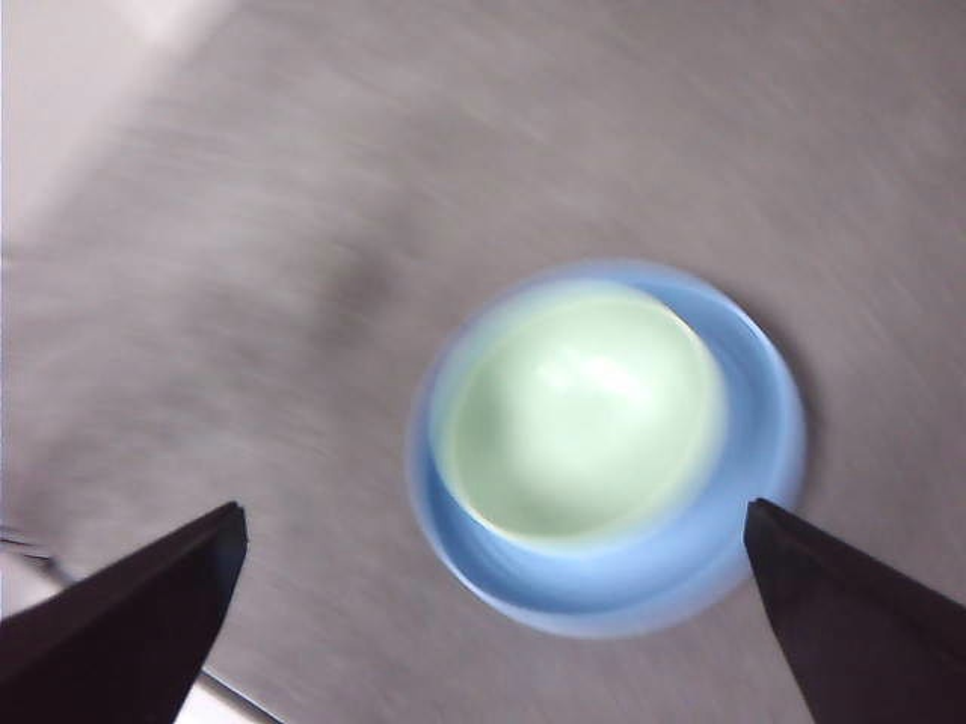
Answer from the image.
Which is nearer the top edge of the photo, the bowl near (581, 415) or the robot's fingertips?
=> the bowl near (581, 415)
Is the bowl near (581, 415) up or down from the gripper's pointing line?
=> down
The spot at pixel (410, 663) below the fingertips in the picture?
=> yes
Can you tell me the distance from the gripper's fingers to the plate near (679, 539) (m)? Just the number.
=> 0.239
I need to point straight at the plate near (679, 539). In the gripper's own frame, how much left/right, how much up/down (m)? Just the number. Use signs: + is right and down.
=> (0.091, 0.132)
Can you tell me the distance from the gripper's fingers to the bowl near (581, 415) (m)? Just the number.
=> 0.264
